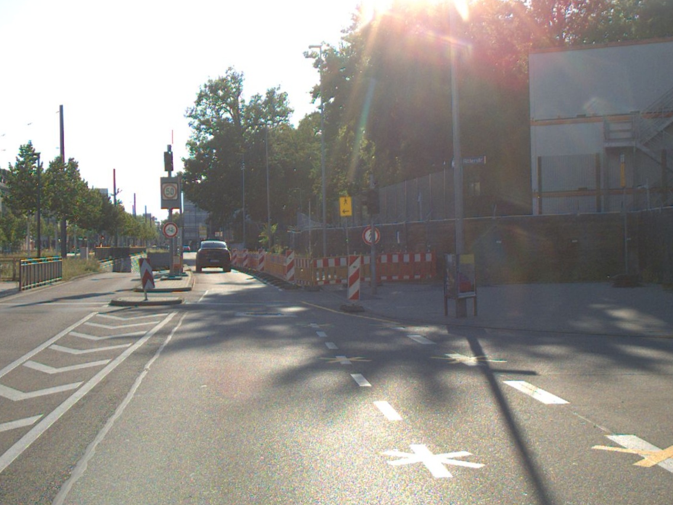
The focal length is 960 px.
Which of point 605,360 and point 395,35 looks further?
point 395,35

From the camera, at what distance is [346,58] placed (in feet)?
192

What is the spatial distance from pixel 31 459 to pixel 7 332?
34.9ft

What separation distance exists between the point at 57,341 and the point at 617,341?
8873 mm

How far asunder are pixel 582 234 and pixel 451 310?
11613 mm

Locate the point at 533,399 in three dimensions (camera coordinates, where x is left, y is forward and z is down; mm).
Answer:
(-1854, 9167, 1325)

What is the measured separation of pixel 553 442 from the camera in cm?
746

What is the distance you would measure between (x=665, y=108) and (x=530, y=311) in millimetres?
20548

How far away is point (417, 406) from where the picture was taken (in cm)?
893

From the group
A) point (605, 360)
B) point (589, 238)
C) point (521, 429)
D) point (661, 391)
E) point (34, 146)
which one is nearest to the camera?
point (521, 429)

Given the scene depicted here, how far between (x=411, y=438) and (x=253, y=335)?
29.9 feet

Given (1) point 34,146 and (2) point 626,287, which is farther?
(1) point 34,146

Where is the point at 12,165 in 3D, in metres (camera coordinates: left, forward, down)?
(14.60, 42.32, -3.74)

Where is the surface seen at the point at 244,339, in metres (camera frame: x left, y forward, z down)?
(1.52, 15.73, 1.36)

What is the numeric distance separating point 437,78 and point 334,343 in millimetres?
38324

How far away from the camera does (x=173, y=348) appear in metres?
14.2

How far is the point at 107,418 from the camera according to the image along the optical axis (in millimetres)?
8404

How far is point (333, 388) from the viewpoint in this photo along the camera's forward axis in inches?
402

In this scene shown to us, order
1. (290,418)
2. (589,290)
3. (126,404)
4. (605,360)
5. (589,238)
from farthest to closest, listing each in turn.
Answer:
(589,238)
(589,290)
(605,360)
(126,404)
(290,418)

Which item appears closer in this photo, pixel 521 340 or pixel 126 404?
pixel 126 404

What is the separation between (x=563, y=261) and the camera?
3216 centimetres

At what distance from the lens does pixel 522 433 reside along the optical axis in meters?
7.71

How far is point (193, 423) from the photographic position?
27.0ft
